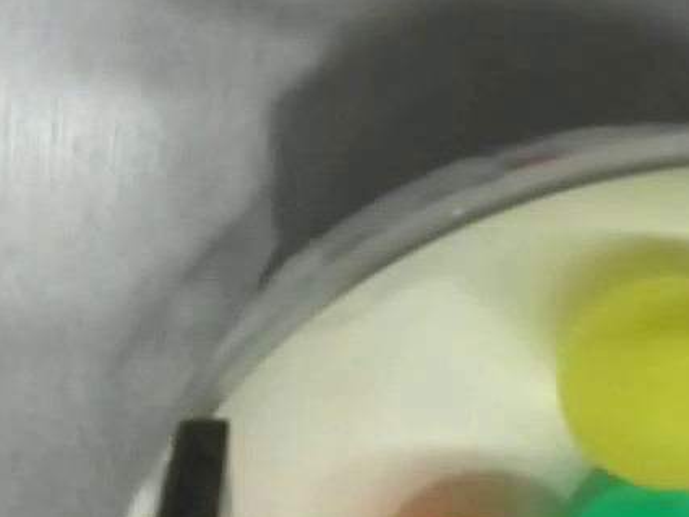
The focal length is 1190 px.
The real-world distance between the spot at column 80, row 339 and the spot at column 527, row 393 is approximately 3.5 inches.
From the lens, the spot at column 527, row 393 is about 9.2 inches away.
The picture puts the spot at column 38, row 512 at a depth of 9.9 inches.
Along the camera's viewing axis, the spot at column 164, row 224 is 9.0 inches out.
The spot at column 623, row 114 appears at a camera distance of 9.3 inches.
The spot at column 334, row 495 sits 9.1 inches from the camera.
